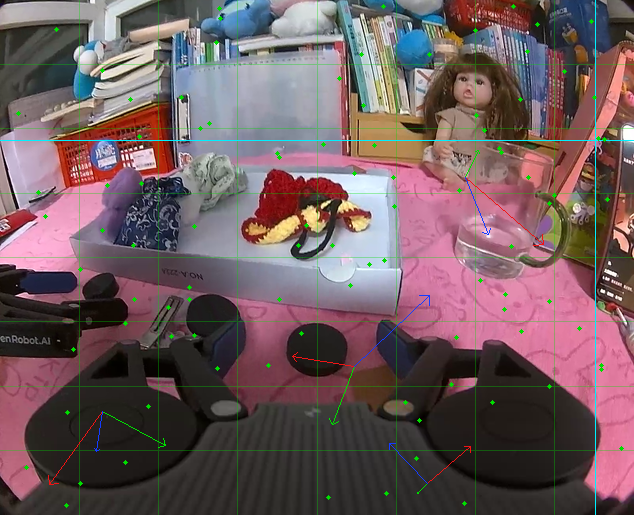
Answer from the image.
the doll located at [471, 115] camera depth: 39.0 centimetres.
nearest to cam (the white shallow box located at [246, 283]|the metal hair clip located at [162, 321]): The metal hair clip.
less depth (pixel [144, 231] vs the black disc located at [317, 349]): The black disc located at [317, 349].
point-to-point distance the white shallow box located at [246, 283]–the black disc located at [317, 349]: 6.5 centimetres.
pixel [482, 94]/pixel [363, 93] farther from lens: Pixel [363, 93].
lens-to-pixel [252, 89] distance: 48.5 centimetres.
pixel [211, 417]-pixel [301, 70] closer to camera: Pixel [211, 417].
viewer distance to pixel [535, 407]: 4.6 centimetres.
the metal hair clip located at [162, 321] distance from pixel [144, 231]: 11.8 centimetres.
